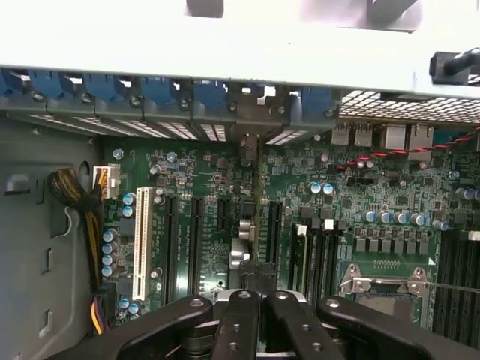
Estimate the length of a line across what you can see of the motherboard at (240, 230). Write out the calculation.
True size ≈ 27.7 cm
Edge pixels: (104, 228), (443, 235)
Size in the image = √((443 - 104)² + (235 - 228)²) = 339 px
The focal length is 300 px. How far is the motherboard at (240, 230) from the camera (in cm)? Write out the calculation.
Depth = focal length × true size / size in the image = 300 × 27.7 / 339 = 24.5 cm
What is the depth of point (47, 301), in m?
0.179
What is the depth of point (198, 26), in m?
0.081
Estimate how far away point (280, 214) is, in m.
0.229
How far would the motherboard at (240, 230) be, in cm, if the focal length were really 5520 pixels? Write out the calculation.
Depth = focal length × true size / size in the image = 5520 × 27.7 / 339 = 451.0 cm
